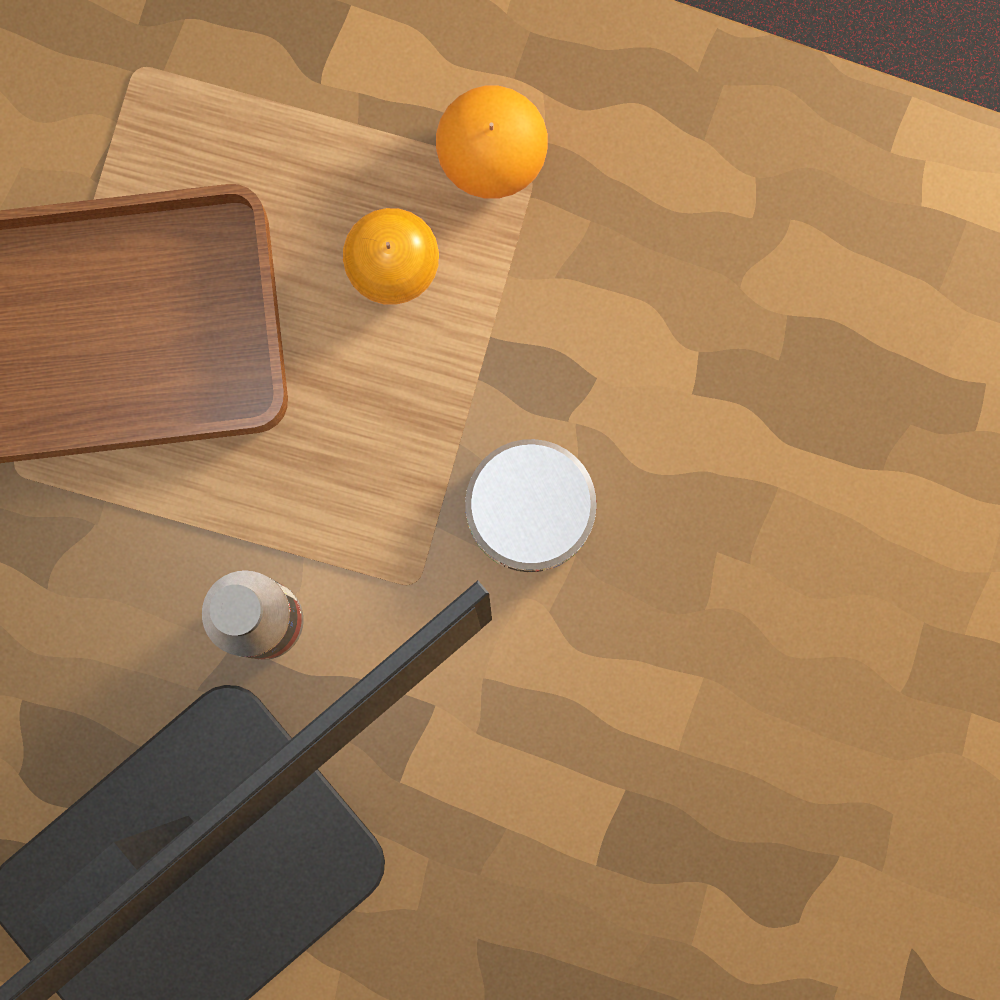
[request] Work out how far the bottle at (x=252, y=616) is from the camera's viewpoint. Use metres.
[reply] 1.3m from the camera.
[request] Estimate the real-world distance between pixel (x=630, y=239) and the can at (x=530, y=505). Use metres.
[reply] I'd say 0.2m.
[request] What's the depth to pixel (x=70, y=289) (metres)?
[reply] Around 1.4m.
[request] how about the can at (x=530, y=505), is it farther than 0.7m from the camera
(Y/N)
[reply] Y
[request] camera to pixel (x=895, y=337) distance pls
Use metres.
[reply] Somewhere near 1.4m.
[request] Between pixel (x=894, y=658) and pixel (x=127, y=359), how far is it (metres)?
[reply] 0.5m
